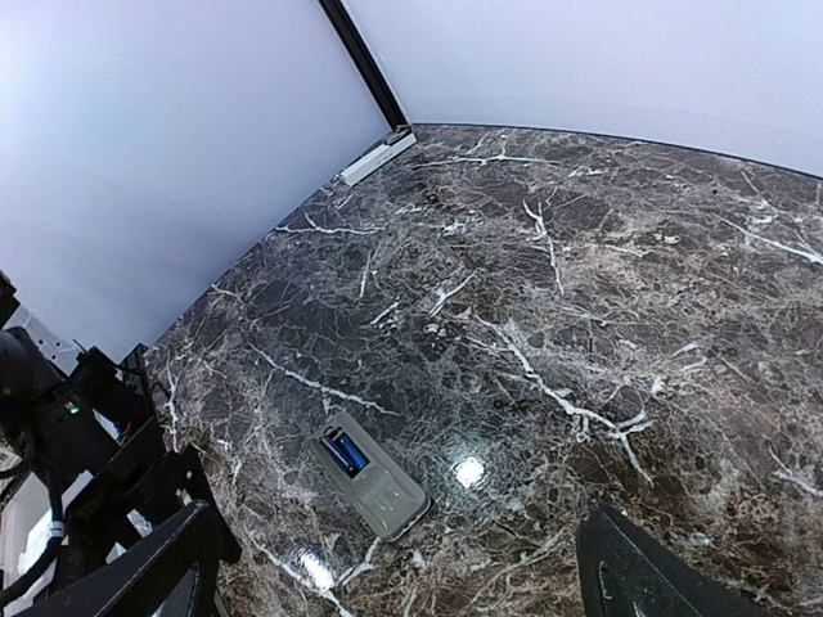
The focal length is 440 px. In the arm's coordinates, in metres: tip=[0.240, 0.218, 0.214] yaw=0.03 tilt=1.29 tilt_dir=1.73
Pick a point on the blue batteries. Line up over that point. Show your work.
Blue batteries: pixel (342, 453)
Where the gripper would land: (540, 609)
Gap right in the picture: about -0.141 m
Gap up in the picture: about 0.143 m
Picture right, in the arm's axes = (cos(yaw), sin(yaw)) = (cos(0.03), sin(0.03)) = (1.000, 0.030)
Picture up, in the arm's axes = (-sin(yaw), cos(yaw)) = (-0.030, 1.000)
Move = gap right * picture right + gap up * picture up = -0.141 * (1.000, 0.030) + 0.143 * (-0.030, 1.000) = (-0.145, 0.139) m
Target = tip + move = (0.240, 0.218) + (-0.145, 0.139) = (0.095, 0.357) m
Distance to move = sqrt((-0.145)^2 + 0.139^2) = 0.201 m
Lined up already (within 0.02 m)? 0.201 >= 0.02, so no
